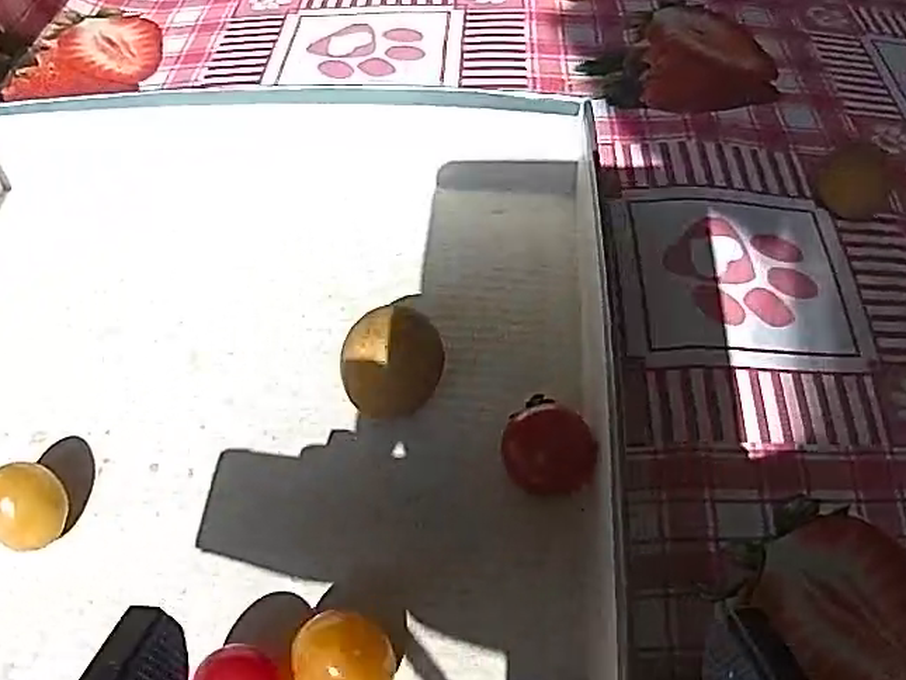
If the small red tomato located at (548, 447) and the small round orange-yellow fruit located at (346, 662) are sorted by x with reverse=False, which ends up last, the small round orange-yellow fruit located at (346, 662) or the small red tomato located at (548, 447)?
The small red tomato.

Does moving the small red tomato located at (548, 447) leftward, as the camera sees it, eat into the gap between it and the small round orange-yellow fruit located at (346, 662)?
Yes.

